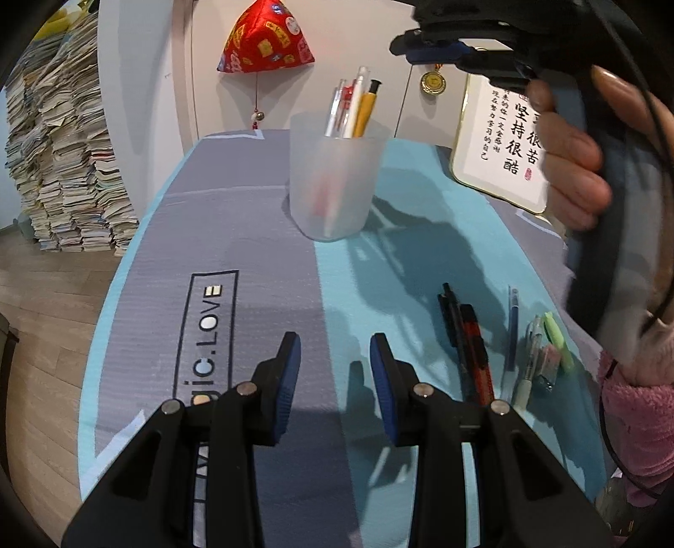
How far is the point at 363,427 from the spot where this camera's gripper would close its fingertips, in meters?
0.06

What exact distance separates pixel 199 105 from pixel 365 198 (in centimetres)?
57.2

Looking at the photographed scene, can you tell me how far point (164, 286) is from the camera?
0.17 m

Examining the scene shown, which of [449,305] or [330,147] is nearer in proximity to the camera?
[330,147]

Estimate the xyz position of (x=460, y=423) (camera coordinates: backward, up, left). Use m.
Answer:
(-0.065, -0.047, -0.038)

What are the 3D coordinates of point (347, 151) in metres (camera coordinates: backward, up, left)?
(-0.158, 0.082, -0.006)

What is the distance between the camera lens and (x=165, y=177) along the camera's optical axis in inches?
21.40

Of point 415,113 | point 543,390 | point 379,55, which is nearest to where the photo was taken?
point 543,390

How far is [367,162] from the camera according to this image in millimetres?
173

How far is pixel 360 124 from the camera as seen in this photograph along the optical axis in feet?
0.60

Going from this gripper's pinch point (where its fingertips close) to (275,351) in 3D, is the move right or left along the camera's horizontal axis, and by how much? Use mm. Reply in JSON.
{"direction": "left", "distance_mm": 40}

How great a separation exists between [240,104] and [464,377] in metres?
0.67

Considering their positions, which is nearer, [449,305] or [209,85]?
[449,305]

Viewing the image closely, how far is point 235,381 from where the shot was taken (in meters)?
0.14

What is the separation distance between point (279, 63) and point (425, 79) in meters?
0.34

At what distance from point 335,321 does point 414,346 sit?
0.191ft

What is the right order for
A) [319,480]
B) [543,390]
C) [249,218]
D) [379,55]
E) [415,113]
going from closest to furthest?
1. [319,480]
2. [543,390]
3. [249,218]
4. [379,55]
5. [415,113]

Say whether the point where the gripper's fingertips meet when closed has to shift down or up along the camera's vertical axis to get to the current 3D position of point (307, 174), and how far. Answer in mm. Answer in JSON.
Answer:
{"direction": "up", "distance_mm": 108}

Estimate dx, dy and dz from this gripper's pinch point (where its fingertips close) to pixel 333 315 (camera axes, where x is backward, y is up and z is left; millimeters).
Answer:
(-47, 7, 3)

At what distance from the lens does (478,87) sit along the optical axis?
0.871 ft

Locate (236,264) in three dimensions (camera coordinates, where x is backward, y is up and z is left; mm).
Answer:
(-193, 9, 81)

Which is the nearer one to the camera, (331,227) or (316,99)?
(331,227)

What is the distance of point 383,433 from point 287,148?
13.89 inches

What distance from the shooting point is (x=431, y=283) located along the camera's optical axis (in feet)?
0.68

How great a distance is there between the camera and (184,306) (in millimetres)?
162

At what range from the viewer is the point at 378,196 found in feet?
0.91

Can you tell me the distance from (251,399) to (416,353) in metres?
0.13
